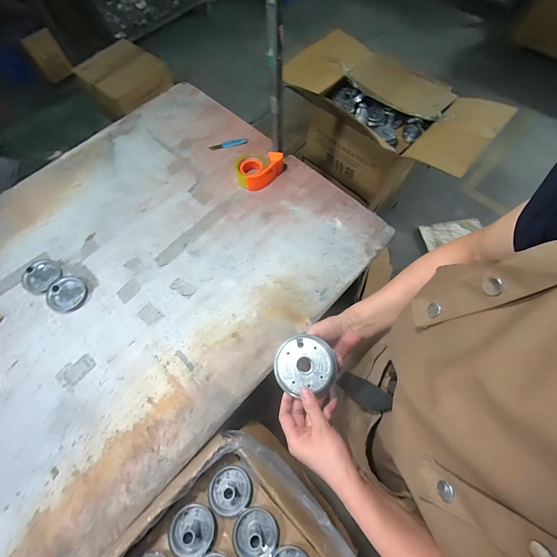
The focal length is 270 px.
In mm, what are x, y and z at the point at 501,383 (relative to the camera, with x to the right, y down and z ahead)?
(156, 74, 192)

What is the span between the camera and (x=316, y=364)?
1.305 ft

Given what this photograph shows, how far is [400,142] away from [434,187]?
83.8 centimetres

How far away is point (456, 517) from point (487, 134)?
124.2cm

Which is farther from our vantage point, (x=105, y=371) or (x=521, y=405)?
(x=105, y=371)

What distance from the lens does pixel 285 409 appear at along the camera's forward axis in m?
0.396

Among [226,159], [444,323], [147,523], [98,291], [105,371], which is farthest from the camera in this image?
[226,159]

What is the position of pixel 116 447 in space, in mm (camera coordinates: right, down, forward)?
(-365, 379, 619)

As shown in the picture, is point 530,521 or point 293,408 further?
point 293,408

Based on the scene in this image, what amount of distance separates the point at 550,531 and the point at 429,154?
1114mm

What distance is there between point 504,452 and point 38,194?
126.6 centimetres

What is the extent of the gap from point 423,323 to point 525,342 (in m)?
0.100

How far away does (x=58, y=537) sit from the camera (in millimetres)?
562

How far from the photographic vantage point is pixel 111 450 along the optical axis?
0.617 meters

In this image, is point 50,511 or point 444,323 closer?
point 444,323

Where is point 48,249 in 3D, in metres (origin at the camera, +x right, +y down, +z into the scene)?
(-0.692, -0.087, 0.826)

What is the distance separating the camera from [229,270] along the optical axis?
77.7cm

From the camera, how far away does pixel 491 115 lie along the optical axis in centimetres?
101.1

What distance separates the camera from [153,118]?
1063 millimetres

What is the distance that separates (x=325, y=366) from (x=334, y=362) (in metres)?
0.015

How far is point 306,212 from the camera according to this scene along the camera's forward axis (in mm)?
861

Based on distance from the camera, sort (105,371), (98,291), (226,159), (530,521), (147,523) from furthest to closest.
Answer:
(226,159)
(98,291)
(105,371)
(147,523)
(530,521)

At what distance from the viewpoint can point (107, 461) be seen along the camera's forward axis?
2.000ft
